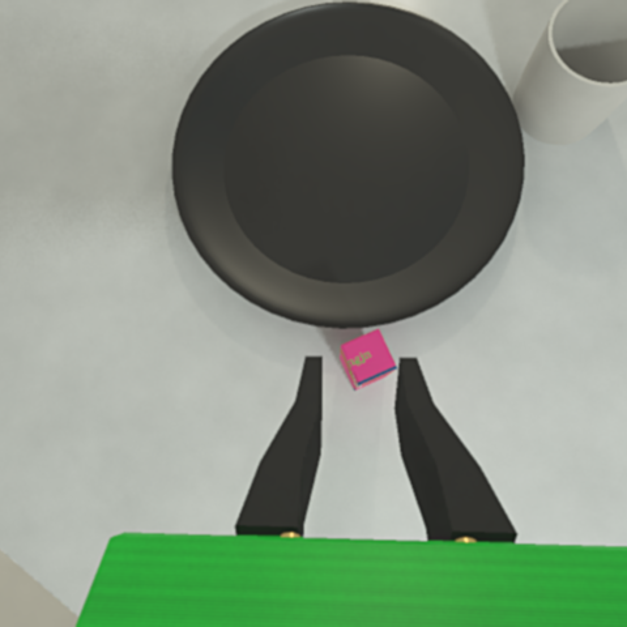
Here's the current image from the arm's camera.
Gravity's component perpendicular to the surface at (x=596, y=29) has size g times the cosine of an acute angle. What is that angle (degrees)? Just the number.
89
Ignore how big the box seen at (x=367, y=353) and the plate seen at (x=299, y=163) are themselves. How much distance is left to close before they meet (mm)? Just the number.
8
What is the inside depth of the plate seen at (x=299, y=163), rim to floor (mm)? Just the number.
13
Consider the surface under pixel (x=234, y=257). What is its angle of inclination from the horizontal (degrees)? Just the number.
20
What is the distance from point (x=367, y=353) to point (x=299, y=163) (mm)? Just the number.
153
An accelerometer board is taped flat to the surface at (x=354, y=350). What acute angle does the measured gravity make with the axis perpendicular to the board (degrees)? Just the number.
1
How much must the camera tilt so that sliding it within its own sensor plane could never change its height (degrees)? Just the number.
11
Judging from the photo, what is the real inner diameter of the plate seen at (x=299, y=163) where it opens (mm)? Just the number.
222
